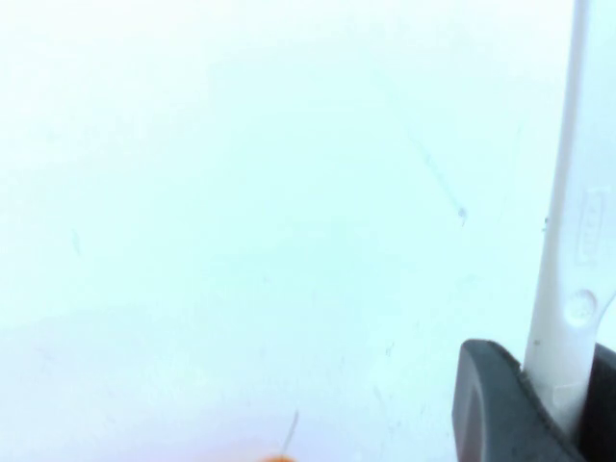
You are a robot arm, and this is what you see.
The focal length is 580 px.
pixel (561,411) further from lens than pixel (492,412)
Yes
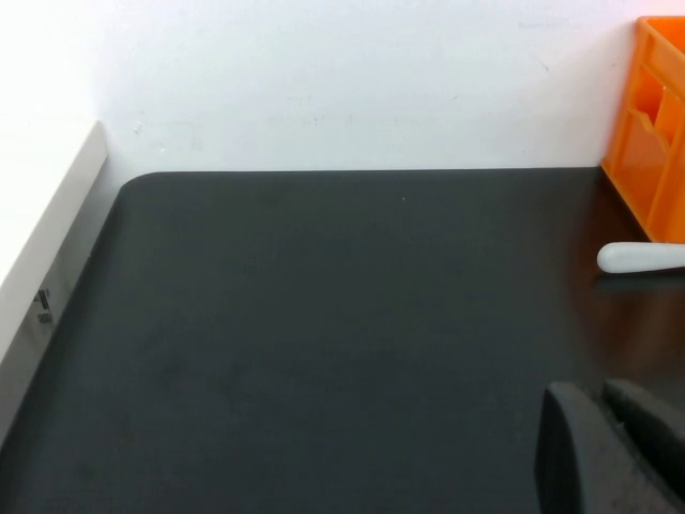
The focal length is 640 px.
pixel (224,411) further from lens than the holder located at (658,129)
No
